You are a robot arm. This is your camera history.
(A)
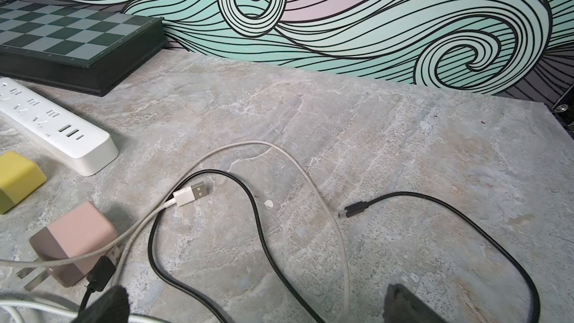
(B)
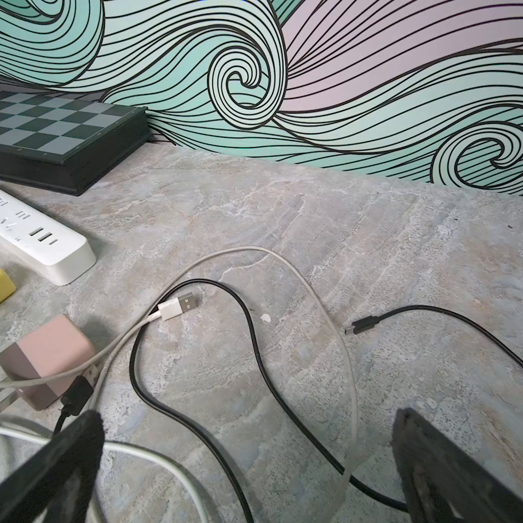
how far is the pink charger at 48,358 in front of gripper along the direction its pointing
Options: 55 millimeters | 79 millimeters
79 millimeters
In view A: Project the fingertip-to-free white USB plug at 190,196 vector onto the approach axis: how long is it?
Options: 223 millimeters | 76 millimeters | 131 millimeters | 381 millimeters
131 millimeters
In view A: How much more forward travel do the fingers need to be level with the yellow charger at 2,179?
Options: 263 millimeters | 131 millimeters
131 millimeters
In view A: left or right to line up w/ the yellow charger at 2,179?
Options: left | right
left
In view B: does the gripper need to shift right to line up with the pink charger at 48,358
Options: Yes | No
No
